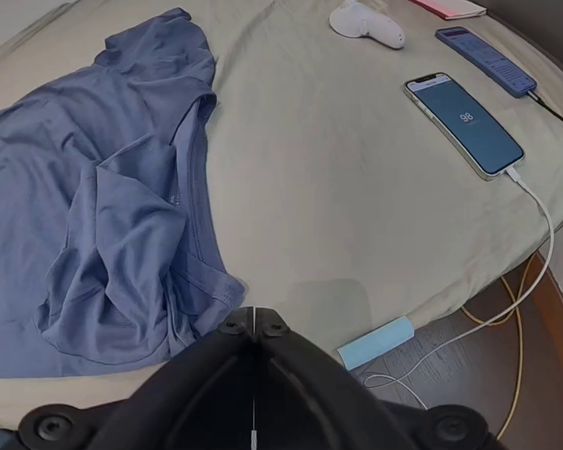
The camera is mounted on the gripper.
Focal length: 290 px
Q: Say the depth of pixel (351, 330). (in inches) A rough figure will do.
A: Approximately 7 in.
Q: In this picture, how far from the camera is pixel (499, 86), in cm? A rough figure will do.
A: Approximately 29 cm.
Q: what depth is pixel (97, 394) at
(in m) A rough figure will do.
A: Approximately 0.17 m.
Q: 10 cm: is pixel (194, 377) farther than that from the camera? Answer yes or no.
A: No.
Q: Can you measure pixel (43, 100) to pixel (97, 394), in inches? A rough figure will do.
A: Approximately 19 in.
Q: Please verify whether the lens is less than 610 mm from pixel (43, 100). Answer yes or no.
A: Yes.
